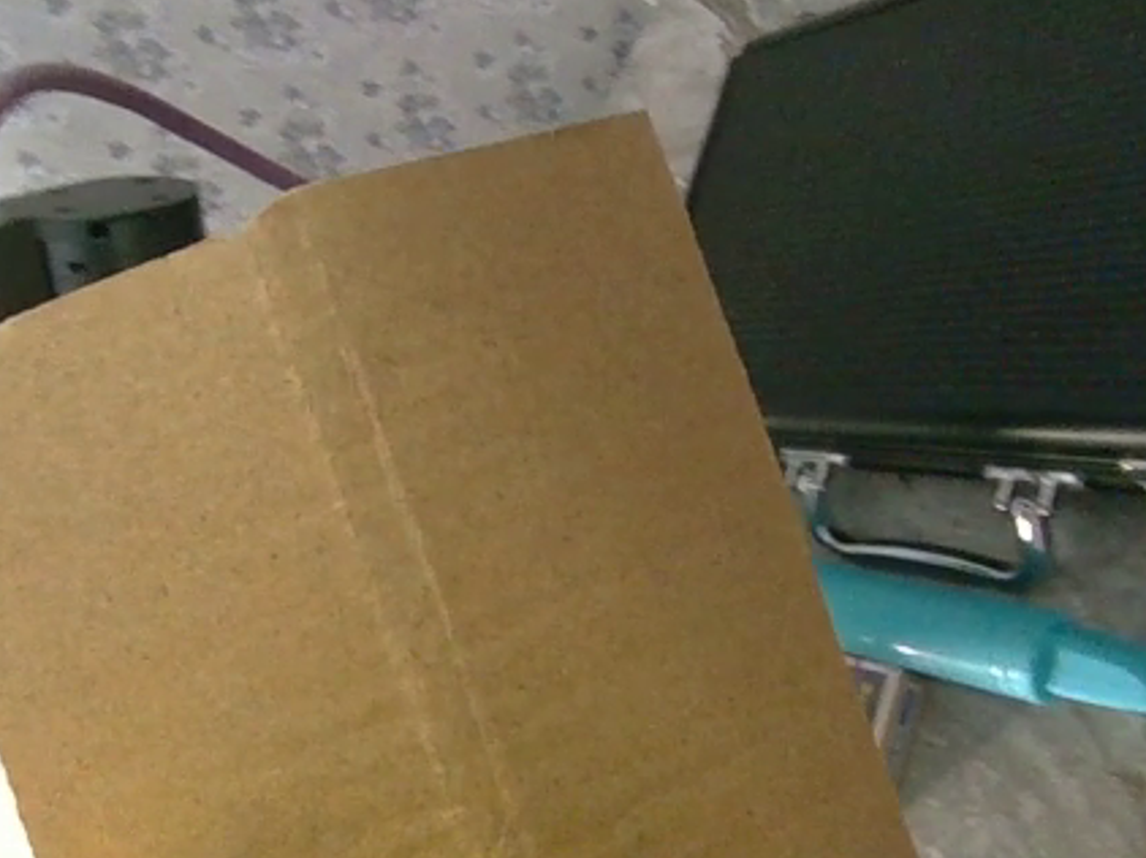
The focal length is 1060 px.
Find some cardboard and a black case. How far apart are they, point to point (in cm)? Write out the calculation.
Cardboard: pixel (362, 547), depth ≈ 9.3 cm
Black case: pixel (992, 194), depth ≈ 38.0 cm
Difference in the image plane ≈ 24.3 cm
Depth difference = 38.0 - 9.3 = 28.7 cm
Total distance = √(difference in the image plane² + depth difference²) = √(24.3² + 28.7²) = 37.6 cm
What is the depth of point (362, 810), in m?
0.10
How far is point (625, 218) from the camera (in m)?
0.10
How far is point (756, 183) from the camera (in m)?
0.48
